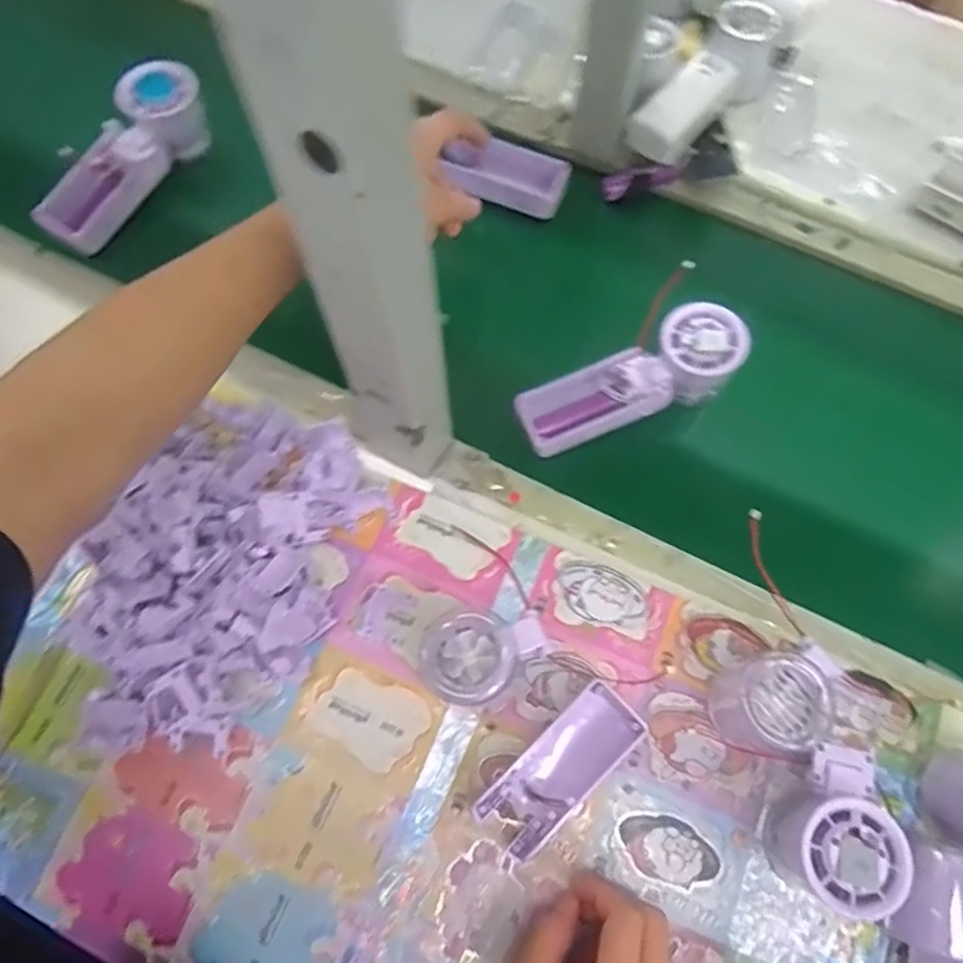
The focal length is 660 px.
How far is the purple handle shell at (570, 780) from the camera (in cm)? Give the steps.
Endpoints: (639, 717), (506, 854)
Actual size ≈ 11.7 cm
Apparent size = √((639 − 506)² + (854 − 717)²) = 191 px
Depth = focal length × actual size ÷ apparent size = 660 × 11.7 ÷ 191 = 40.4 cm
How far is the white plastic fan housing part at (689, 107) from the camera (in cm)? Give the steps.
Endpoints: (724, 58), (639, 156)
Actual size ≈ 11.1 cm
Apparent size = √((724 − 639)² + (156 − 58)²) = 130 px
Depth = focal length × actual size ÷ apparent size = 660 × 11.1 ÷ 130 = 56.4 cm
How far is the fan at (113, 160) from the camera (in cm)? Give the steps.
Endpoints: (190, 68), (71, 251)
Actual size ≈ 18.2 cm
Apparent size = √((190 − 71)² + (251 − 68)²) = 218 px
Depth = focal length × actual size ÷ apparent size = 660 × 18.2 ÷ 218 = 55.1 cm
